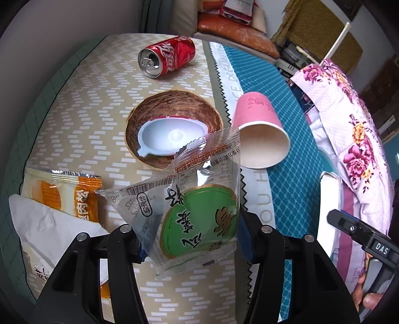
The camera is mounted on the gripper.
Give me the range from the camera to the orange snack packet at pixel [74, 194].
Its depth is about 102 millimeters.

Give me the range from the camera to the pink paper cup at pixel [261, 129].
Its depth is about 139 millimeters.

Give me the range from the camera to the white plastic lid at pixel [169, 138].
Its depth is about 153 millimeters.

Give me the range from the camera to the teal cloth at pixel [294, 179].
Its depth is about 200 millimeters.

